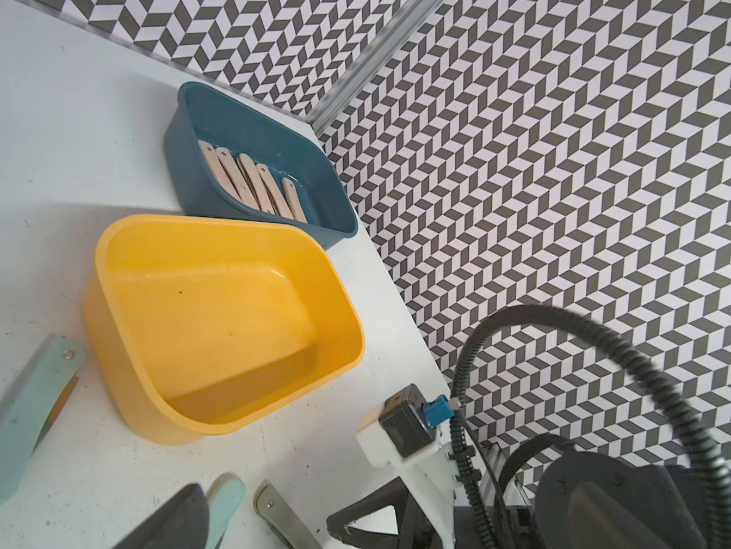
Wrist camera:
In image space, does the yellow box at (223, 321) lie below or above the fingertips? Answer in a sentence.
In the image, the yellow box at (223, 321) is above the fingertips.
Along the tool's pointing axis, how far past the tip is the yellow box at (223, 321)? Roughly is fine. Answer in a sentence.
The forward offset of the yellow box from the gripper's fingertips along the gripper's axis is 25 cm.
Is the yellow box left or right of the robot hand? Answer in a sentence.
From the hand's current position, the yellow box is to the left.
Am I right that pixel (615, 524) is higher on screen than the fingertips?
No.
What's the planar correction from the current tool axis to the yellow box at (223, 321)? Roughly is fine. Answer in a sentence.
Aligning the claw with the yellow box at (223, 321) in the tool frame takes 15 cm left and 11 cm down.
